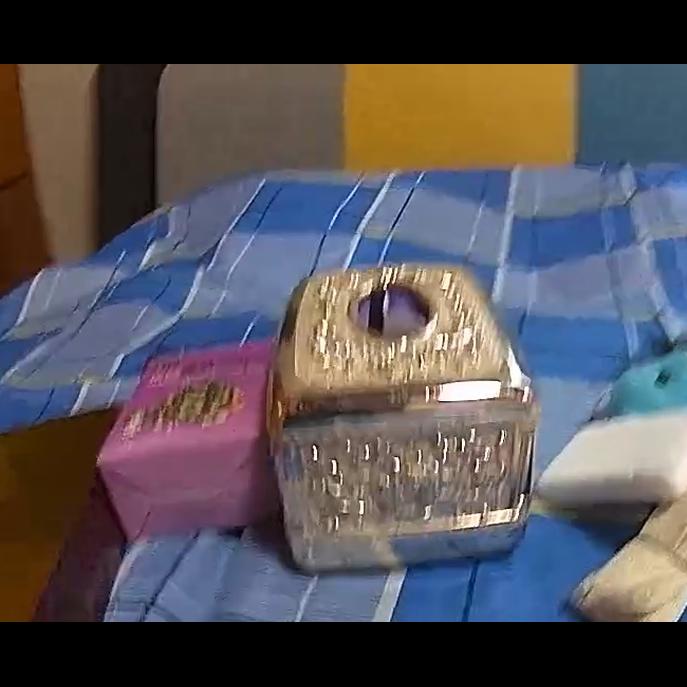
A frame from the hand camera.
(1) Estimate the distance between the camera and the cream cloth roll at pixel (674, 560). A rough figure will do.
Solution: 10 inches.
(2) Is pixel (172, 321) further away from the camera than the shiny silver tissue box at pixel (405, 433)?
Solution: Yep.
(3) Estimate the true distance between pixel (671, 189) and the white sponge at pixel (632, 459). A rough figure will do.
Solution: 25 inches.
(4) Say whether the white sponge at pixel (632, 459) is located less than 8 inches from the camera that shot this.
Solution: Nope.
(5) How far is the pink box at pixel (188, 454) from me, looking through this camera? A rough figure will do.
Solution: 13 inches.
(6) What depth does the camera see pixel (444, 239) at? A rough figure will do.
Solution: 31 inches.
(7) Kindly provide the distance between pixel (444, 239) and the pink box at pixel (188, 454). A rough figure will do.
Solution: 21 inches.
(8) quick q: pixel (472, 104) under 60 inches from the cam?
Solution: Yep.
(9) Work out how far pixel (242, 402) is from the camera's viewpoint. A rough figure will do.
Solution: 15 inches.
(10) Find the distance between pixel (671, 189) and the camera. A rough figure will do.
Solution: 31 inches.
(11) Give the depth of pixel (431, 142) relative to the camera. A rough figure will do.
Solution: 42 inches.
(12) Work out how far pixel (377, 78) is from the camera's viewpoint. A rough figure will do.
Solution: 42 inches.
